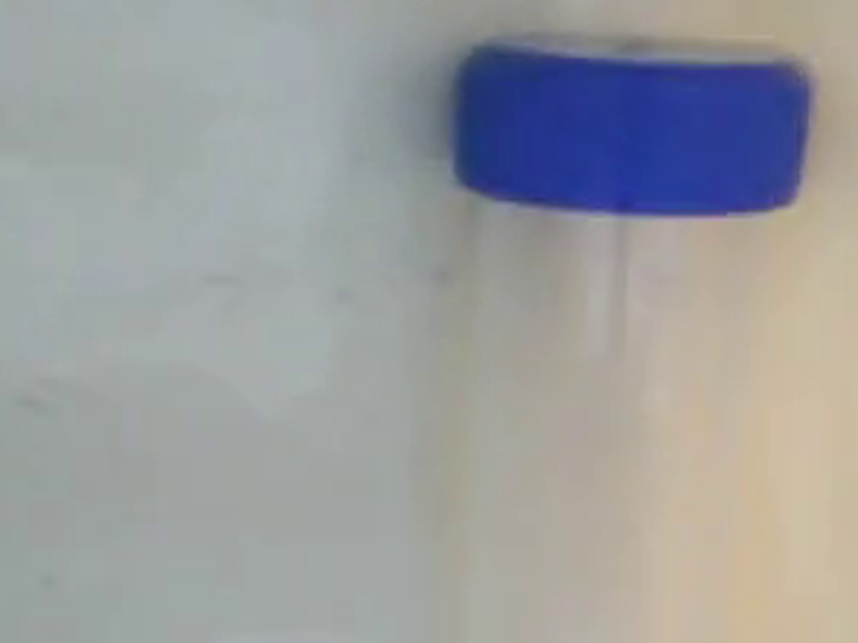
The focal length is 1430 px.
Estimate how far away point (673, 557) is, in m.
0.164
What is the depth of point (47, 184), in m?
0.129
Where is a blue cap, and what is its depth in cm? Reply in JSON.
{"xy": [571, 123], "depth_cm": 12.6}
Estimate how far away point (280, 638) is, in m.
0.149
